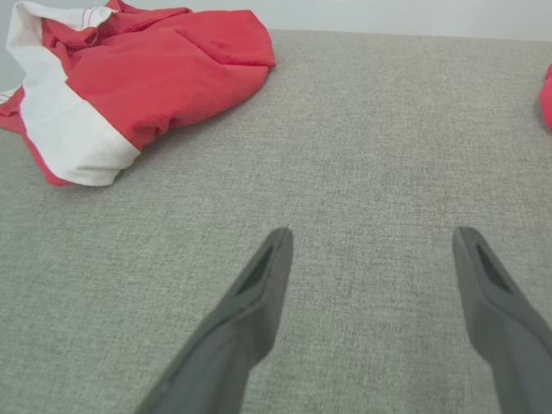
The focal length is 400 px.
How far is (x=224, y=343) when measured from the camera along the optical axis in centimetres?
7.6

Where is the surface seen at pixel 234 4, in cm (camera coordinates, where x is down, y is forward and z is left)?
(-29.7, 62.4, 5.8)

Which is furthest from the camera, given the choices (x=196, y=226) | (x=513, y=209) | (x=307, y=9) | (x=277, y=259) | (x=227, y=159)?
(x=307, y=9)

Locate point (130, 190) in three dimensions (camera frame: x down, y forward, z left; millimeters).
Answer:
(-9, 243, 79)

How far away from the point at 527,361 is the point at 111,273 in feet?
0.608

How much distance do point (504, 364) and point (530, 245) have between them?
0.121 meters

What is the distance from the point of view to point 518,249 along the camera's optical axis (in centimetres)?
16.3

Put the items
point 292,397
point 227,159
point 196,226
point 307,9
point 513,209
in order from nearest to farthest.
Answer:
point 292,397, point 513,209, point 196,226, point 227,159, point 307,9

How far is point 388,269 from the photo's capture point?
17.2 cm

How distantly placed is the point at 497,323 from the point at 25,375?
18.3cm

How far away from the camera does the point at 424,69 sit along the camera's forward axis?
1.001 feet

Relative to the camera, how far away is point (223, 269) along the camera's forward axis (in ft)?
0.628

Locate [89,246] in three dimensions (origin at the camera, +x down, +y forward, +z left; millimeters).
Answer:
(20, 219, 90)

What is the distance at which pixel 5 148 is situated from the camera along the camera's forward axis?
317 mm

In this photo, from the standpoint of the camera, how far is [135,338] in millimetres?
177

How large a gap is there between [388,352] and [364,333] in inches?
0.49

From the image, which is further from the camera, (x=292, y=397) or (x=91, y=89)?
(x=91, y=89)

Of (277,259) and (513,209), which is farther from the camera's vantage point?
(513,209)

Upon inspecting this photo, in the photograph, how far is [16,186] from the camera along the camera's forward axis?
270 mm

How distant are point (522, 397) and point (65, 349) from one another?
179 mm

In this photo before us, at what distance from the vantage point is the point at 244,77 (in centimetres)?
29.4

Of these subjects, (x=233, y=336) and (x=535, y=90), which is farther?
(x=535, y=90)

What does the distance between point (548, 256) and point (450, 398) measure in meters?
0.080
